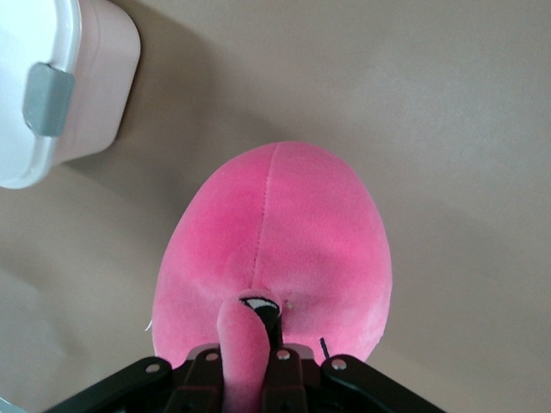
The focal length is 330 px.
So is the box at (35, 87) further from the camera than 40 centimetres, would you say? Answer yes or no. no
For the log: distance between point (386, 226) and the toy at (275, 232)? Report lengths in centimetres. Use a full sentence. The real-world distance between point (386, 226) and the toy at (275, 232) is approximately 28.4 centimetres.
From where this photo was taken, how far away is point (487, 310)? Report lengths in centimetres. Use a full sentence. Point (487, 310) lies at roughly 41.2 centimetres from the camera.
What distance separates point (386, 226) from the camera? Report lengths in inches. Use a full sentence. The camera sees point (386, 226) at a depth of 16.4 inches.
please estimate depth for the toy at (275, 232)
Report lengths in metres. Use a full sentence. The camera is separated from the toy at (275, 232) by 0.167 metres.
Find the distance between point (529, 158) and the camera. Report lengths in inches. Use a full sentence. The camera is separated from point (529, 158) by 14.2 inches.
